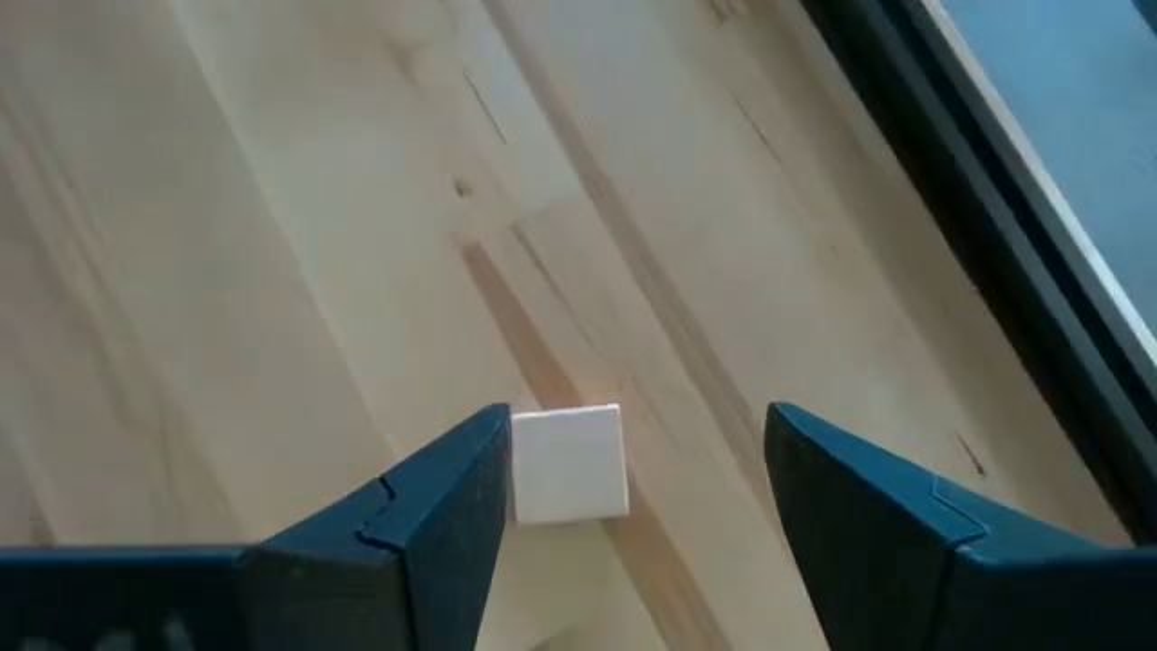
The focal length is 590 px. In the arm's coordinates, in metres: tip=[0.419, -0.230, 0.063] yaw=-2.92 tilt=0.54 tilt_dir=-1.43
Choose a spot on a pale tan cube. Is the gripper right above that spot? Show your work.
Pale tan cube: at (570, 465)
Where the gripper would land: (615, 428)
Error right in the image ≈ -0.014 m
Error up in the image ≈ -0.010 m
Image right, in the arm's axes = (cos(yaw), sin(yaw)) = (cos(-2.92), sin(-2.92)) = (-0.976, -0.220)
Image up, in the arm's axes = (-sin(yaw), cos(yaw)) = (0.220, -0.976)
Move = error right · image right + error up · image up = -0.014 · (-0.976, -0.220) + (-0.010) · (0.220, -0.976) = (0.011, 0.013) m
New position = tip + move = (0.419, -0.230) + (0.011, 0.013) = (0.430, -0.217) m
Length of the move = √(0.011² + 0.013²) = 0.017 m
Lined up (within 0.02 m)? 0.017 < 0.02, so yes
